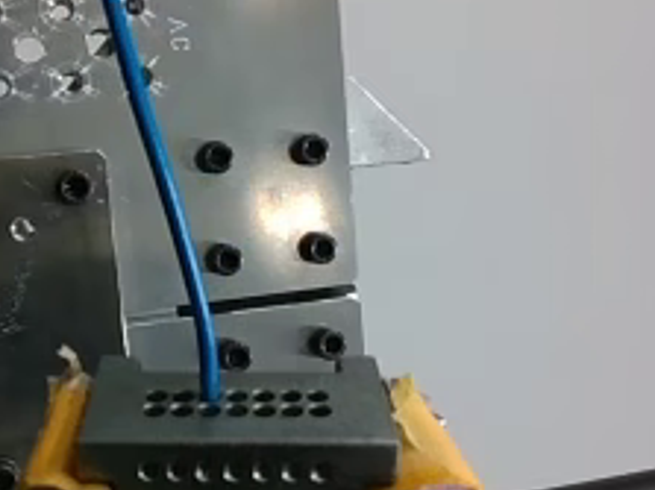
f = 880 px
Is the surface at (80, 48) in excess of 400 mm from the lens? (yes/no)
No
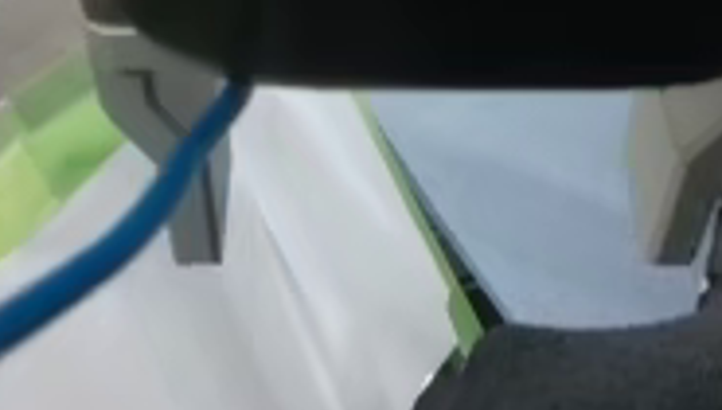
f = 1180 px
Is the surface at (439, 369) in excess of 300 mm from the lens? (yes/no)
Yes
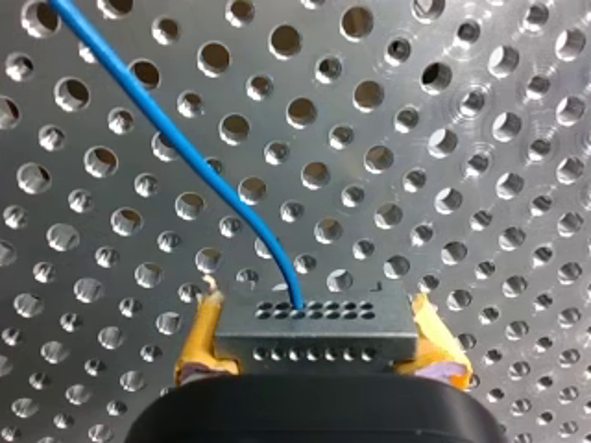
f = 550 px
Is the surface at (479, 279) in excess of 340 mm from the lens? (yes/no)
No
